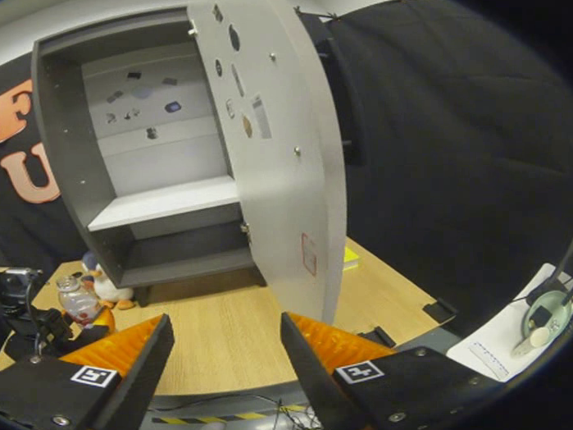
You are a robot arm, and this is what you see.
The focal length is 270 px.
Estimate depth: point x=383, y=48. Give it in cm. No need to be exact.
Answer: 96
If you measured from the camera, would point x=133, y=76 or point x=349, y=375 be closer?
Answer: point x=349, y=375
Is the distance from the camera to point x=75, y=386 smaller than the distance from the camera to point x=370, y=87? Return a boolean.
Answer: true
